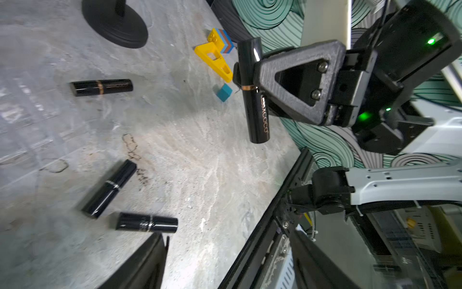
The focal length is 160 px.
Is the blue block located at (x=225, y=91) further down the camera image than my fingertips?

No.

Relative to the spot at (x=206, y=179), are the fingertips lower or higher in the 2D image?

The fingertips are lower in the 2D image.

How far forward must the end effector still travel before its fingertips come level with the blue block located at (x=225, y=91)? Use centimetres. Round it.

The blue block located at (x=225, y=91): 39 cm.

